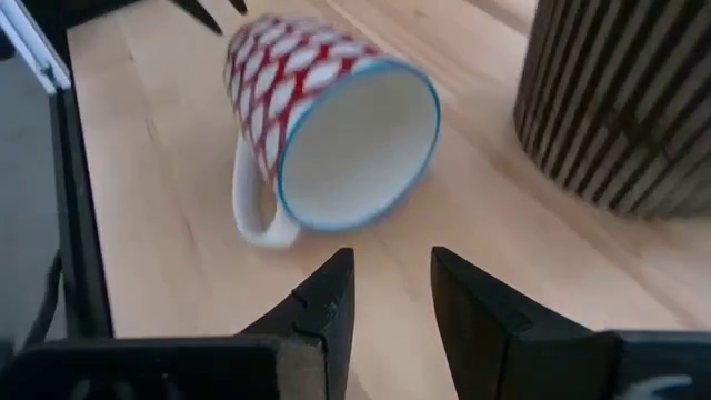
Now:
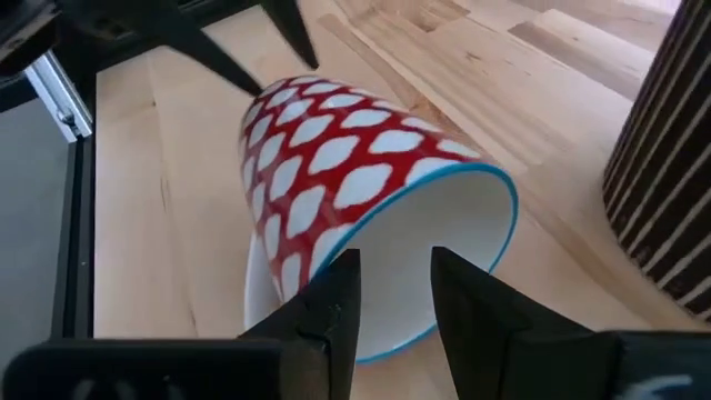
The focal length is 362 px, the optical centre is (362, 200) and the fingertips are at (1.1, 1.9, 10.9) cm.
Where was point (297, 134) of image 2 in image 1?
[274, 48]
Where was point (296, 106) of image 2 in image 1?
[272, 31]
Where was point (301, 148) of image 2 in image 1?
[278, 57]
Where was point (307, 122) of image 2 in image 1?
[281, 41]
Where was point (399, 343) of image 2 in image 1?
[354, 221]
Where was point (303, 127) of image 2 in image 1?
[278, 44]
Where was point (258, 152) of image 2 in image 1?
[243, 68]
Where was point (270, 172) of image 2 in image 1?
[254, 78]
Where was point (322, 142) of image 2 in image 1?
[293, 54]
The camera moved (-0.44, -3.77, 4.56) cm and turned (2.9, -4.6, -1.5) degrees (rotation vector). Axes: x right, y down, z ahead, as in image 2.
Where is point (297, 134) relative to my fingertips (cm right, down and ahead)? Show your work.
Same point in image 1: (274, 48)
Lens distortion: small
Without the rotation = (274, 48) rotated by (-2.9, 4.6, 1.5) degrees = (309, 69)
Parallax in y = 69 - 134 = -65 px
Pixels from centre = 69 - 200 = -131 px
Depth = (focal length * move down - pixels from centre * move ahead) / parallax = (362 * (-3.77) - (-131) * 4.56) / (-65) = (-1364.74 - (-597.36)) / (-65) = -767.38 / (-65) = 11.8 cm
Right of the camera = (x - centre x) * depth / focal length = (297 - 362) * 11.8 / 362 = -2.1 cm
Down from the camera = (y - centre y) * depth / focal length = (134 - 200) * 11.8 / 362 = -2.2 cm
Offset = (right, down, depth) - fingertips = (-2.1, -2.2, 11.8) - (1.1, 1.9, 10.9) = (-3.2, -4.1, 0.9) cm
Between the fingers? no
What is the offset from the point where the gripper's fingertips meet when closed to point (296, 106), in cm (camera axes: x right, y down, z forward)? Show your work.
Same point in image 1: (272, 31)
Lens distortion: small
Without the rotation = (272, 31) rotated by (-2.9, 4.6, 1.5) degrees = (308, 53)
Parallax in y = 53 - 106 = -53 px
Pixels from centre = 53 - 200 = -147 px
Depth = (focal length * move down - pixels from centre * move ahead) / parallax = (362 * (-3.77) - (-147) * 4.56) / (-53) = (-1364.74 - (-670.32)) / (-53) = -694.42 / (-53) = 13.1 cm
Right of the camera = (x - centre x) * depth / focal length = (296 - 362) * 13.1 / 362 = -2.4 cm
Down from the camera = (y - centre y) * depth / focal length = (106 - 200) * 13.1 / 362 = -3.4 cm
Offset = (right, down, depth) - fingertips = (-2.4, -3.4, 13.1) - (1.1, 1.9, 10.9) = (-3.5, -5.3, 2.2) cm
Between the fingers? no
